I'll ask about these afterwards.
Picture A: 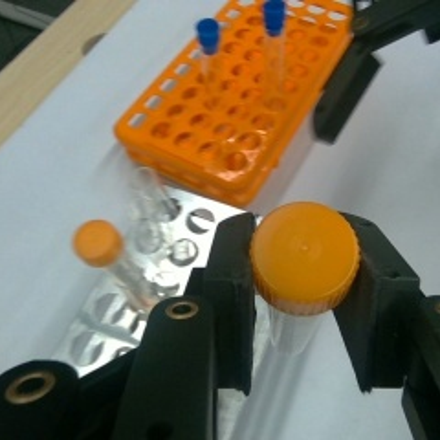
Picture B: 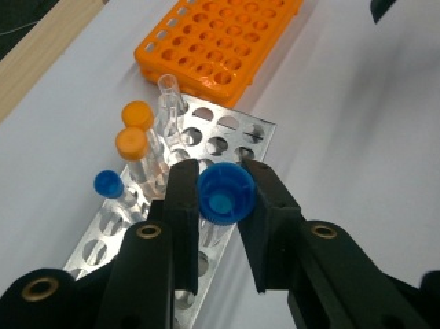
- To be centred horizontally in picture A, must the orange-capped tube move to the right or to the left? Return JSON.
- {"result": "left"}
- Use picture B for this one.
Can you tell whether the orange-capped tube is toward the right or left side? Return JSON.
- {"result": "left"}
